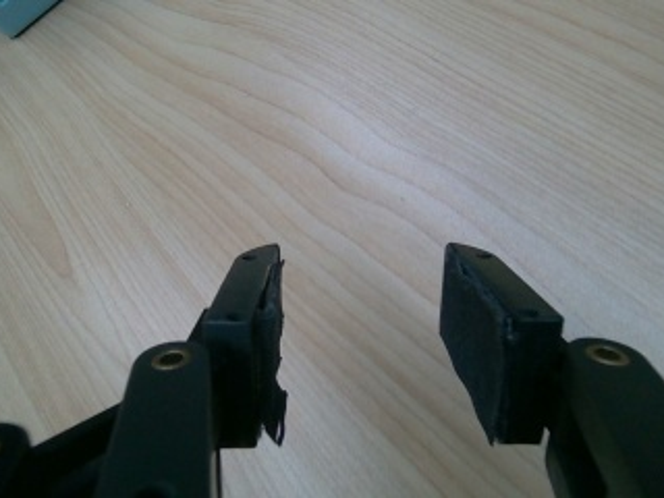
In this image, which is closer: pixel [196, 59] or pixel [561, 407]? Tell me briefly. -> Pixel [196, 59] and pixel [561, 407] differ in depth, and the closer of them is pixel [561, 407].
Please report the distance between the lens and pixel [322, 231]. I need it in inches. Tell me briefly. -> Seen from the camera, pixel [322, 231] lies at a depth of 6.9 in.
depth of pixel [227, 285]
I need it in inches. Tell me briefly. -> Relative to the camera, pixel [227, 285] sits at a depth of 3.2 in.
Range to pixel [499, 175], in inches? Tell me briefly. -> The distance between the lens and pixel [499, 175] is 6.7 in.
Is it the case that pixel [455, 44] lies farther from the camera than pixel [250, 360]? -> Yep.
